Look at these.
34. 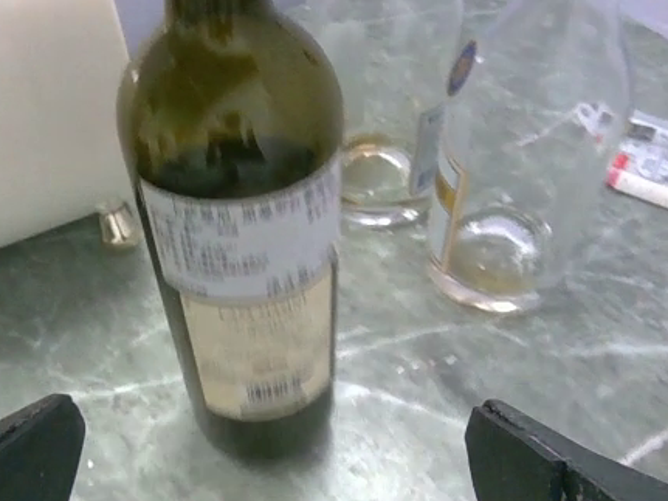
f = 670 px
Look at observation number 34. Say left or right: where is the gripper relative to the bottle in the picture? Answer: right
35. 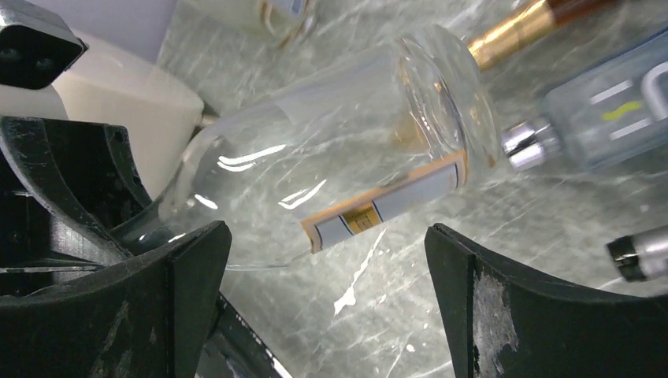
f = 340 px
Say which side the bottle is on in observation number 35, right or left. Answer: right
